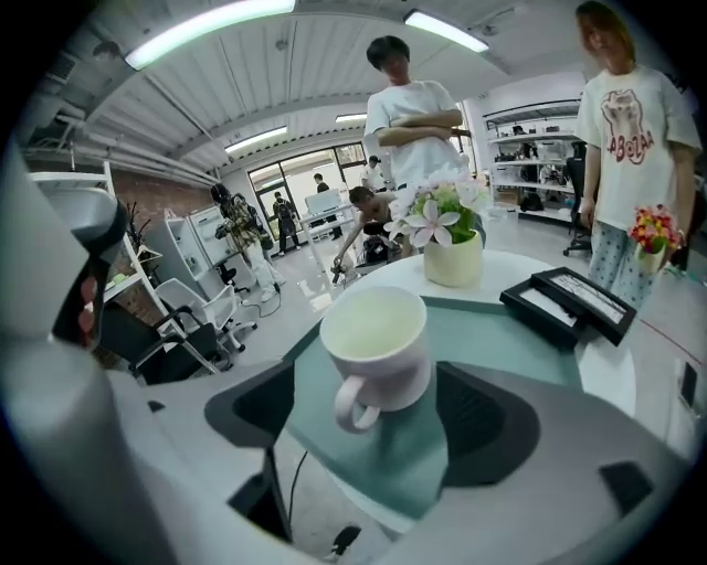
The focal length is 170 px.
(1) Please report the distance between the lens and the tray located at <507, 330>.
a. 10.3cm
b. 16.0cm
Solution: b
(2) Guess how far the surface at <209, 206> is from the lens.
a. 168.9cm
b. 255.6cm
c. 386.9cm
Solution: a
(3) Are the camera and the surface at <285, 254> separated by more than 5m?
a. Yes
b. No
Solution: b
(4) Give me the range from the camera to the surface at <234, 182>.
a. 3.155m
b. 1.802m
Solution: a
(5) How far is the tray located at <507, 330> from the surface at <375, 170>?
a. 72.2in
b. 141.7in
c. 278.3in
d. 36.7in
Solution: b
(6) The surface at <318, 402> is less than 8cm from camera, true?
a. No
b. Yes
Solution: a
